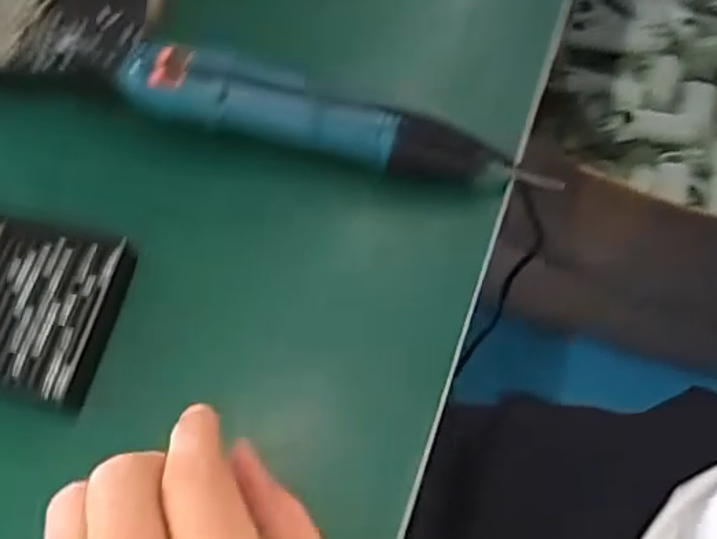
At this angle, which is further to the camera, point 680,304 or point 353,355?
point 680,304

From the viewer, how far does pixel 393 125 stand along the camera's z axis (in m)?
0.403

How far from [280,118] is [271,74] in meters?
0.025

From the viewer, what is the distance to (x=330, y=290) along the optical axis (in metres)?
0.505

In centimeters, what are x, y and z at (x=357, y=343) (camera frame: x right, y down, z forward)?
(-0.1, 4.9, 52.5)

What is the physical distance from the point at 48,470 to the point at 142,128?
23.7 centimetres

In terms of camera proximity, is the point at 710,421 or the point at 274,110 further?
the point at 710,421

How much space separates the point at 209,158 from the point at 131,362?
157 mm

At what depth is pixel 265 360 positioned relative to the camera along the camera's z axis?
52.4 cm

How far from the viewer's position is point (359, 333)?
0.523 meters

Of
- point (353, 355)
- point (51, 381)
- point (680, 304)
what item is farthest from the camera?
point (680, 304)

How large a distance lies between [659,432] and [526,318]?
1.466 feet

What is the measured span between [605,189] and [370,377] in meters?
0.507

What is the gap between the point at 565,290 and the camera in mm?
987

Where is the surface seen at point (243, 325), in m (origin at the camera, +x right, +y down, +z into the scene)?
(-0.076, 0.037, 0.509)

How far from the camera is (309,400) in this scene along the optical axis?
540mm

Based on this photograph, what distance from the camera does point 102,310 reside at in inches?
14.96

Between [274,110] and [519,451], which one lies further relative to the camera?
[519,451]

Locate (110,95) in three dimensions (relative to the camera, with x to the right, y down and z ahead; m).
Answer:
(-0.146, -0.102, 0.439)

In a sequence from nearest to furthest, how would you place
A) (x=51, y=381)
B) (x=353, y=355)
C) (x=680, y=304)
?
(x=51, y=381) < (x=353, y=355) < (x=680, y=304)

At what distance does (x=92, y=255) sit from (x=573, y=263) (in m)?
0.703

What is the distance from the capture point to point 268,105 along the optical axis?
15.71 inches

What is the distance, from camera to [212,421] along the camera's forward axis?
10.45 inches
